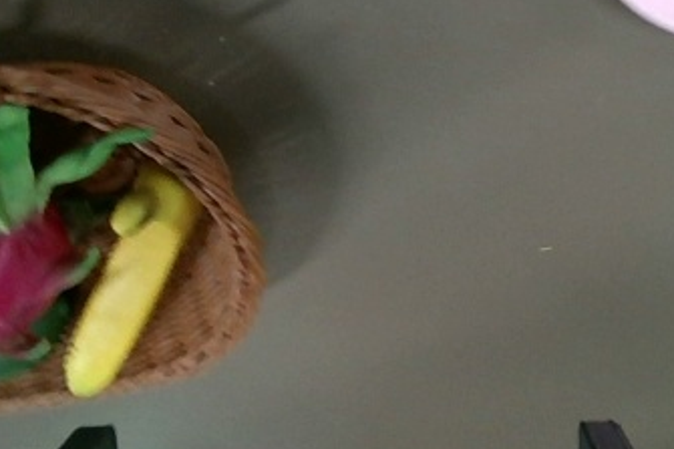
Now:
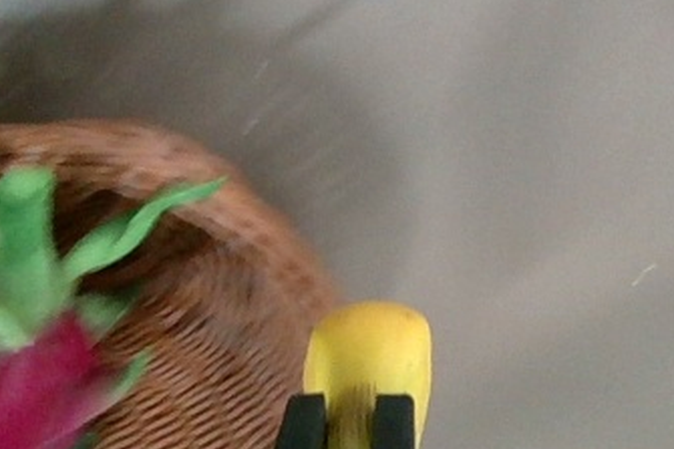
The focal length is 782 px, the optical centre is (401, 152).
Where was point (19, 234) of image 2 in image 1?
[4, 151]
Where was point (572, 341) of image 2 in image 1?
[483, 296]
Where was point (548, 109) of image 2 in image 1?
[463, 100]
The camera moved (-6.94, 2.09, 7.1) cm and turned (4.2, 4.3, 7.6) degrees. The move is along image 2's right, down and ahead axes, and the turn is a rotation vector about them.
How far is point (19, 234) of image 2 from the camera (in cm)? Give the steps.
Same point in image 1: (4, 151)
Lens distortion: small
Without the rotation = (4, 151) rotated by (-4.2, -4.3, -7.6) degrees = (-68, 269)
Parallax in x = -68 - 19 = -87 px
Pixels from centre = -68 - 401 = -469 px
Depth = (focal length * move right - pixels from centre * move ahead) / parallax = (782 * (-6.94) - (-469) * 7.1) / (-87) = (-5427.08 - (-3329.9)) / (-87) = -2097.18 / (-87) = 24.1 cm
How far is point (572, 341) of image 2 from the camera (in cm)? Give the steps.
Same point in image 1: (483, 296)
Lens distortion: small
Without the rotation = (483, 296) rotated by (-4.2, -4.3, -7.6) degrees = (447, 347)
Parallax in x = 447 - 572 = -125 px
Pixels from centre = 447 - 401 = 46 px
Depth = (focal length * move right - pixels from centre * move ahead) / parallax = (782 * (-6.94) - 46 * 7.1) / (-125) = (-5427.08 - 326.6) / (-125) = -5753.68 / (-125) = 46.0 cm
